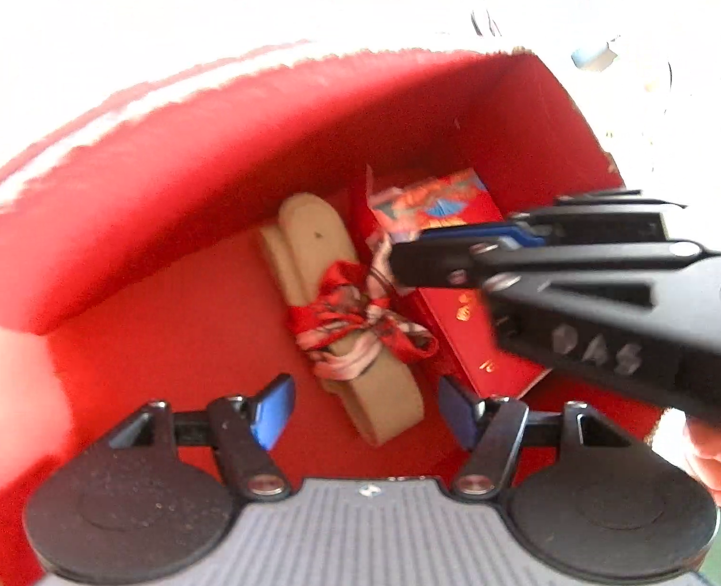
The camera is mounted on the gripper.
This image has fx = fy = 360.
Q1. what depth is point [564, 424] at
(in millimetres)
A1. 78 mm

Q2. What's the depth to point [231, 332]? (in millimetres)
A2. 214 mm

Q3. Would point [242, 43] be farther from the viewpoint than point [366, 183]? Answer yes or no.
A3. Yes

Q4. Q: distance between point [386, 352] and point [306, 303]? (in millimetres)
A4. 54 mm

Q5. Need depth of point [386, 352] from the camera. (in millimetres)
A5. 201 mm

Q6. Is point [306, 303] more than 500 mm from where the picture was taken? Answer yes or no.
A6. No

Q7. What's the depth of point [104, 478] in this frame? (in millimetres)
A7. 49 mm

